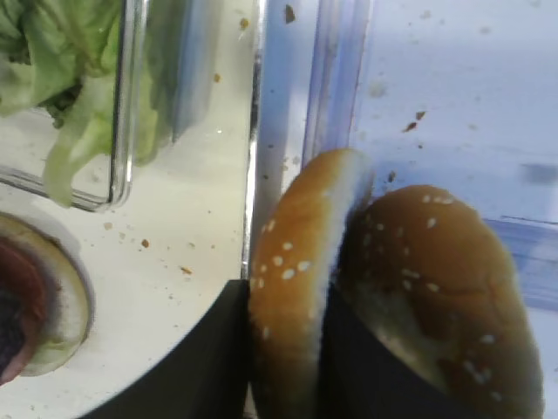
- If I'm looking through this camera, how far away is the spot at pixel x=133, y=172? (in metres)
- approx. 0.189 metres
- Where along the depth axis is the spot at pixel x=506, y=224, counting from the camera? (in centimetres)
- approx. 16.5 centimetres
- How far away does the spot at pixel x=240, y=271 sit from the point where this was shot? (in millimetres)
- approx. 196 millimetres
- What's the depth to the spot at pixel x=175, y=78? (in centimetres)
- approx. 16.5 centimetres
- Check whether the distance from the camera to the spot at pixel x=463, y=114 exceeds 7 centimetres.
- yep
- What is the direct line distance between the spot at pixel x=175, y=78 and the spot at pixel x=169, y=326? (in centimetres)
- approx. 12.3 centimetres
